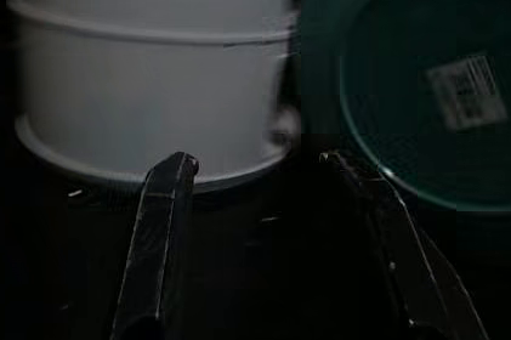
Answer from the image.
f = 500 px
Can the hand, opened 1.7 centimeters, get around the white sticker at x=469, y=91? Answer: nope
